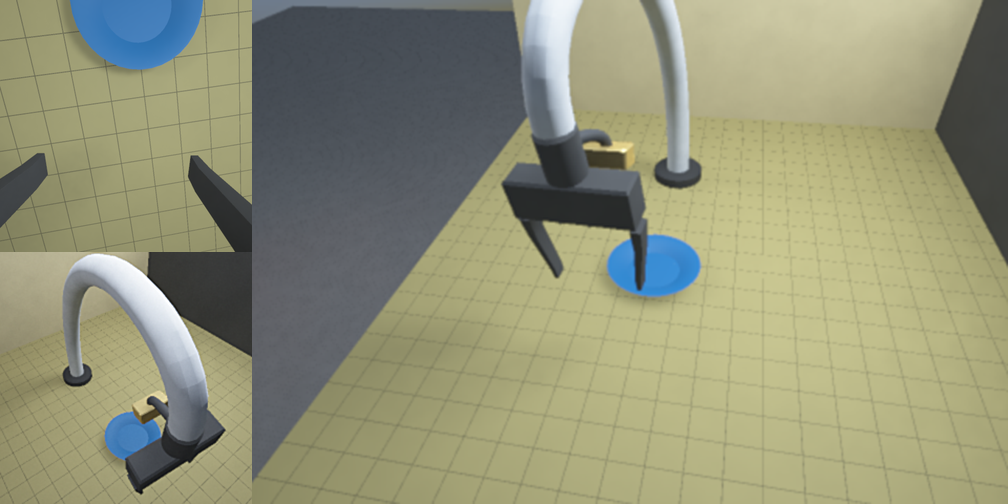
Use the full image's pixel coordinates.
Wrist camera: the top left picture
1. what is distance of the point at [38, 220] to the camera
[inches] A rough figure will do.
Around 10 inches
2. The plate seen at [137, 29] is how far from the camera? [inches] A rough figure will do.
Around 8 inches
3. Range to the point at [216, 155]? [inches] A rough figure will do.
Around 10 inches
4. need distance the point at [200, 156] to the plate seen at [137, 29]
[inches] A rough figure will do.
Around 7 inches
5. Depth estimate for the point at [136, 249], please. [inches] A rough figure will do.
Around 11 inches
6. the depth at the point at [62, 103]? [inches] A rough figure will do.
Around 9 inches
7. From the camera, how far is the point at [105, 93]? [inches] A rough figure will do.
Around 9 inches
